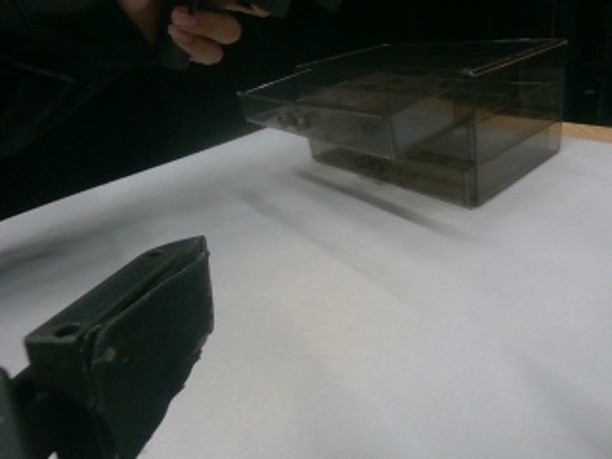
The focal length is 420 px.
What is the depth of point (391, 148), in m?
0.268
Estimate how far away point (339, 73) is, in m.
0.468
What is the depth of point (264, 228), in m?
0.365
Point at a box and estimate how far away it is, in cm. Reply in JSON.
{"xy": [482, 144], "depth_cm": 31.5}
